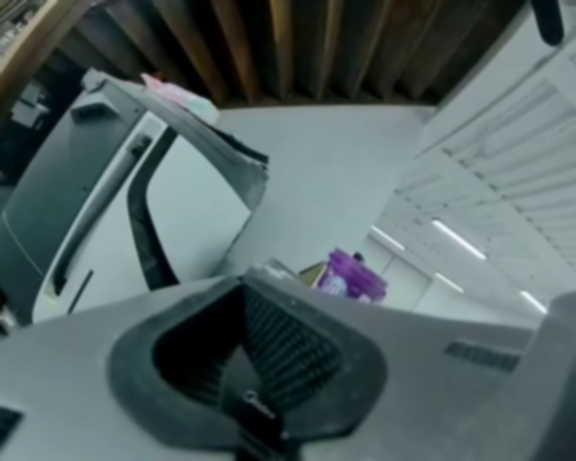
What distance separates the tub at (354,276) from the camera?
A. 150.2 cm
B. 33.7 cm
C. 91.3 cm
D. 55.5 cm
D. 55.5 cm
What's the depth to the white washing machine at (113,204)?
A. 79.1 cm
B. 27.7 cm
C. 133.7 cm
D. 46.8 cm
D. 46.8 cm
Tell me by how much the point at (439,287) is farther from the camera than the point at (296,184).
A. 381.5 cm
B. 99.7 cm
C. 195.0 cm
A. 381.5 cm
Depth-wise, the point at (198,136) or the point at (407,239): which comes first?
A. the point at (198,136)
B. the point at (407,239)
A. the point at (198,136)
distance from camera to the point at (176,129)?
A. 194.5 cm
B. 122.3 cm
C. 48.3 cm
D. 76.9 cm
C. 48.3 cm
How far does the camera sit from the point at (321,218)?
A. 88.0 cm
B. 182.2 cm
B. 182.2 cm
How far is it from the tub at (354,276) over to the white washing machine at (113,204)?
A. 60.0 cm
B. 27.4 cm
A. 60.0 cm
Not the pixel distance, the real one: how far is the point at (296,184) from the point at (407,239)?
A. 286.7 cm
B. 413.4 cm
B. 413.4 cm
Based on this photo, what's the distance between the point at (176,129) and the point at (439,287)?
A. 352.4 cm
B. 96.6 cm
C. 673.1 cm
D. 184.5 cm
C. 673.1 cm
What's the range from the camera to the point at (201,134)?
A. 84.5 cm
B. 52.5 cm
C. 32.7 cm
B. 52.5 cm
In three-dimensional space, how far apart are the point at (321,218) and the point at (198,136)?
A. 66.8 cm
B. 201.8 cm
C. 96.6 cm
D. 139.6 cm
D. 139.6 cm
